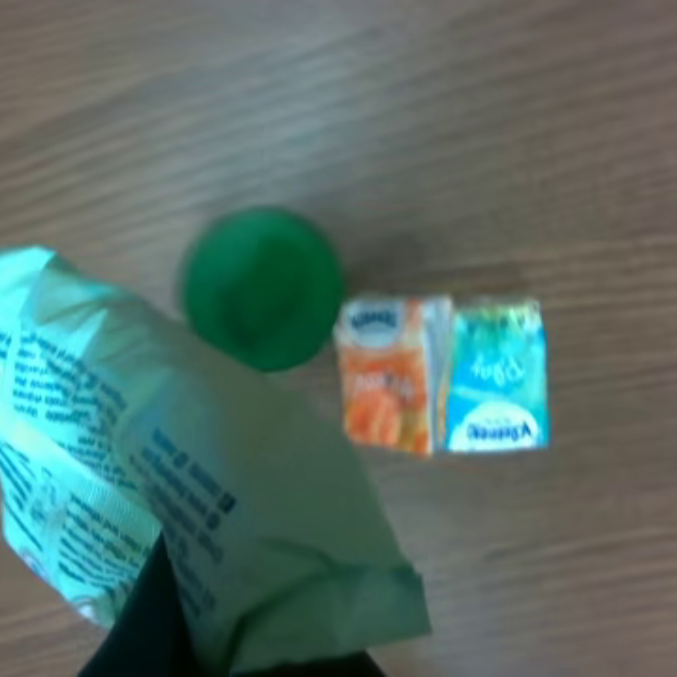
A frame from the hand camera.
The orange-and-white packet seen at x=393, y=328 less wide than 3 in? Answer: yep
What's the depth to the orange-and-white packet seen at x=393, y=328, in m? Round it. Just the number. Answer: 0.28
